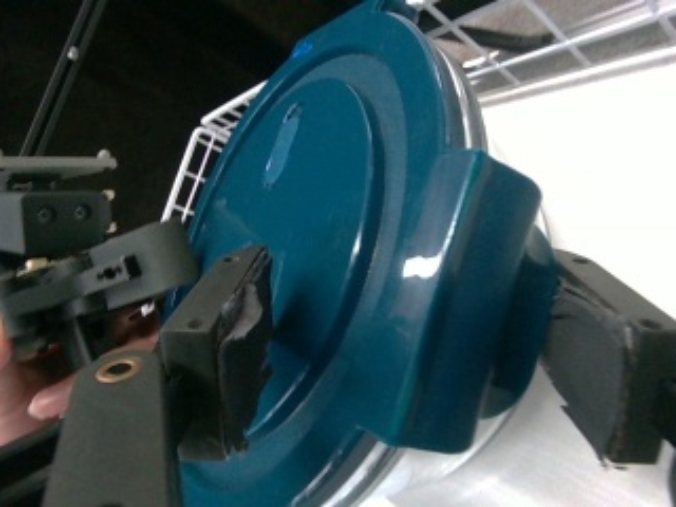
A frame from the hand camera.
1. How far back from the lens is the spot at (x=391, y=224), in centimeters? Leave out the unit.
8.7
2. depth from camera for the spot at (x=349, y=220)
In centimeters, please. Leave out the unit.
9.5
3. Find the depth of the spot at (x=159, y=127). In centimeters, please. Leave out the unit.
116.4
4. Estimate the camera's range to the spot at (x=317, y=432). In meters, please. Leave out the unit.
0.085
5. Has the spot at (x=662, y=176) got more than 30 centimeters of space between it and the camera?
no
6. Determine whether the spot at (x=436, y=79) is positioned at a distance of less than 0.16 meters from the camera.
yes
